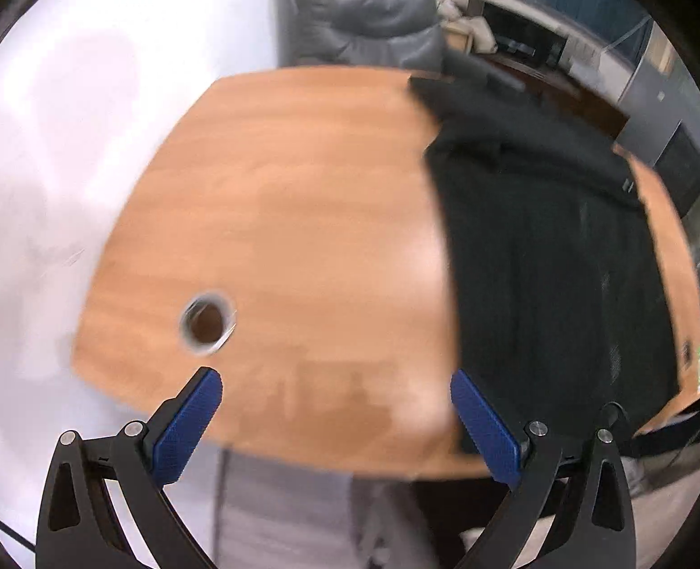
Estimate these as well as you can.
Need depth of the spot at pixel column 116, row 305 from the camera. [cm] Roughly is fine.
=> 28 cm
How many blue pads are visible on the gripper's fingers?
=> Two
Between the black garment at column 553, row 263 and the spot at pixel column 368, row 73, how far is it? [cm] Roughly is fine.
=> 49 cm
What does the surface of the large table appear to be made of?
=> Wood or a wood-effect laminate
What's the 3D distance the wooden table at column 283, row 209 to the spot at pixel column 452, row 132? [cm] Roughly is fine.
=> 27 cm
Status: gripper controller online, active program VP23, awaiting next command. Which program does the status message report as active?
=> VP23
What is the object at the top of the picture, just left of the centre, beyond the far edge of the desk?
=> It is a grey padded chair.
